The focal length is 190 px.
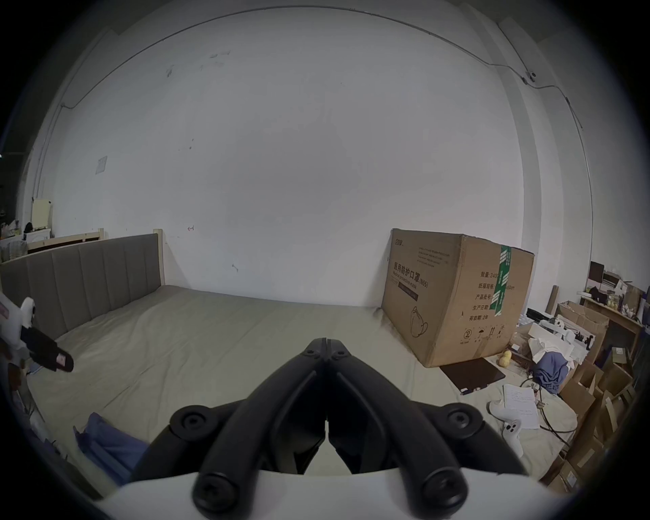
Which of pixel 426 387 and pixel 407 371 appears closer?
pixel 426 387

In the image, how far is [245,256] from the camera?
3.565 feet

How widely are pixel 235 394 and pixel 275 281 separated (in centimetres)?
76.0

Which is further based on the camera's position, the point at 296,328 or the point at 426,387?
the point at 296,328

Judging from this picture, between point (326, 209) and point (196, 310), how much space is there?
34.94 inches

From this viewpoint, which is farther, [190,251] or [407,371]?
[190,251]

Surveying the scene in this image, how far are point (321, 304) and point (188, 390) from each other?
857 mm

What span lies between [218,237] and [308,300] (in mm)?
677

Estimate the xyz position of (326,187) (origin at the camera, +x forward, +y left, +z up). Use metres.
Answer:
(1.045, -0.008, 0.415)

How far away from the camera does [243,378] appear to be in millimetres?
470

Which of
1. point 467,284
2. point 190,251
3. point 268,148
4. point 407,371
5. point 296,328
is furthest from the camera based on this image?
point 190,251

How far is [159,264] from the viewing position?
1006mm

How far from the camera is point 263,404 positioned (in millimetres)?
54

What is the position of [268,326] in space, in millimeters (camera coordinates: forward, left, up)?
(797, 249, -293)

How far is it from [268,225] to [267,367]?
766mm

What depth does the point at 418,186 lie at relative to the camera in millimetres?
1059

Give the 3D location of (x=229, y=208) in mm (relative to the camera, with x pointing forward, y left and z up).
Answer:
(1031, 566, 307)

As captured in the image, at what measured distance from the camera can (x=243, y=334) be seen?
0.70m

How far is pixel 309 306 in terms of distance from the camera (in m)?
1.09

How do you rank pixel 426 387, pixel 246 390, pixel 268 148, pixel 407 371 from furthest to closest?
pixel 268 148
pixel 407 371
pixel 426 387
pixel 246 390

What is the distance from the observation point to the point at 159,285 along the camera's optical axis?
1004mm

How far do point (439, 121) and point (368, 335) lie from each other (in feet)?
4.82

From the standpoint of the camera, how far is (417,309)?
2.429ft
